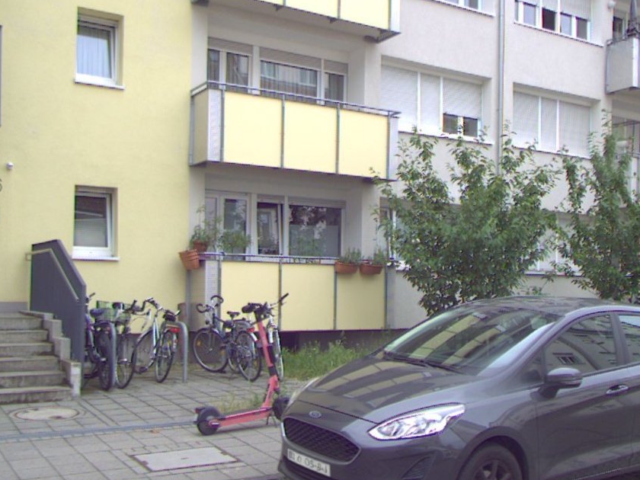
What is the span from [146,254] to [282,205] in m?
3.24

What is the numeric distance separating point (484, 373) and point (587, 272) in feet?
37.0

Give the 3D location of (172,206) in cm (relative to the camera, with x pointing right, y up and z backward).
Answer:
(-257, 56, -1299)

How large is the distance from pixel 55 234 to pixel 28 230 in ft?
1.32

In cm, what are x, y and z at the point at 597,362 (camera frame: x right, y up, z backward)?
(212, -90, -578)

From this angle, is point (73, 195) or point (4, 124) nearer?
point (4, 124)

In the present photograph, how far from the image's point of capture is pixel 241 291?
12780 millimetres

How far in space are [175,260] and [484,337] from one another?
7435 millimetres

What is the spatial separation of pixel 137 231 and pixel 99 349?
3524 millimetres

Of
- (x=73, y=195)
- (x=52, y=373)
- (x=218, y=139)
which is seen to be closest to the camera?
(x=52, y=373)

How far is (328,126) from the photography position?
45.2 feet

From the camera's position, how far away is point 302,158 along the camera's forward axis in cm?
1353

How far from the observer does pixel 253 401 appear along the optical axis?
745 centimetres

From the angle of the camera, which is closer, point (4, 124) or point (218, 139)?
point (4, 124)

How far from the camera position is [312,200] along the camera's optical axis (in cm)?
1680

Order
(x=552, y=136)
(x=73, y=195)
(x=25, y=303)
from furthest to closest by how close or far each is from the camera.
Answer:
1. (x=552, y=136)
2. (x=73, y=195)
3. (x=25, y=303)

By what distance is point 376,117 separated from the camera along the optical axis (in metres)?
14.4

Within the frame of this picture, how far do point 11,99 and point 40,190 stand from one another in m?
1.39

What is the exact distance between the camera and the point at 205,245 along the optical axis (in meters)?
12.3

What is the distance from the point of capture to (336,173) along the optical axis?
14.8 metres

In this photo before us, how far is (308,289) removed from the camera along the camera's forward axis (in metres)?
13.5

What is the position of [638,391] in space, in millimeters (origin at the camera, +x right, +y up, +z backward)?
(2325, -1069, -5533)
